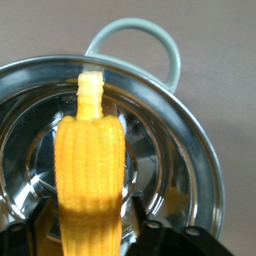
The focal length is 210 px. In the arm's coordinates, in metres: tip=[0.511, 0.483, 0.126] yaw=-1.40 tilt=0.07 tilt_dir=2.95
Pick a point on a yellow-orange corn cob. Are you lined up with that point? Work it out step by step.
Yellow-orange corn cob: at (88, 176)
Spot straight below the gripper: (91, 203)
Gap right in the picture ≈ -0.001 m
Gap up in the picture ≈ 0.032 m
Picture right, in the arm's axes = (cos(yaw), sin(yaw)) = (cos(-1.40), sin(-1.40)) = (0.170, -0.985)
Picture up, in the arm's axes = (-sin(yaw), cos(yaw)) = (0.985, 0.170)
Move = gap right * picture right + gap up * picture up = -0.001 * (0.170, -0.985) + 0.032 * (0.985, 0.170) = (0.031, 0.006) m
New position = tip + move = (0.511, 0.483) + (0.031, 0.006) = (0.542, 0.489) m
Length of the move = sqrt(0.031^2 + 0.006^2) = 0.032 m
Lined up (within 0.02 m)? 0.032 >= 0.02, so no
